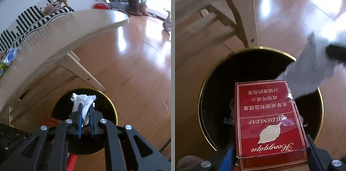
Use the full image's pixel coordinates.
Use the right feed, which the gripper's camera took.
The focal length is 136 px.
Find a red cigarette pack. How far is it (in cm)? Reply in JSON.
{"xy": [269, 124], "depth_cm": 11.4}
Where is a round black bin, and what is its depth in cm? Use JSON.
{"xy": [216, 93], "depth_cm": 28.9}
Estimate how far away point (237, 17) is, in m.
0.235
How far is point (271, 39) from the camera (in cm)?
65.7
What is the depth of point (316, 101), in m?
0.291
